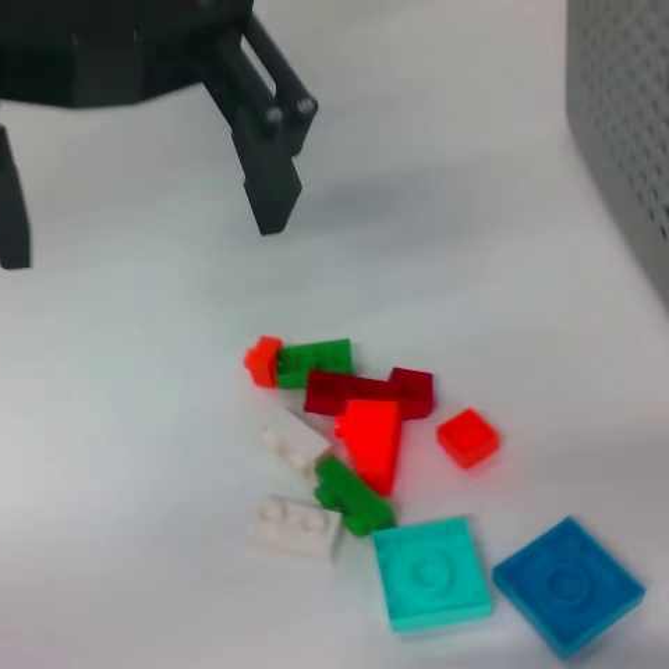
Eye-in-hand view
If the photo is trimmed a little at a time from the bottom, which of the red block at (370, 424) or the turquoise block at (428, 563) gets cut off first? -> the turquoise block
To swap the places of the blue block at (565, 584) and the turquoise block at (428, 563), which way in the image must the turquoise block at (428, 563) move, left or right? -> right
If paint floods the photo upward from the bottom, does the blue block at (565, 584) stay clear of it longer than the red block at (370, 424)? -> no
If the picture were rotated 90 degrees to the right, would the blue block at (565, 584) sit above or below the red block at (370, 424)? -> below
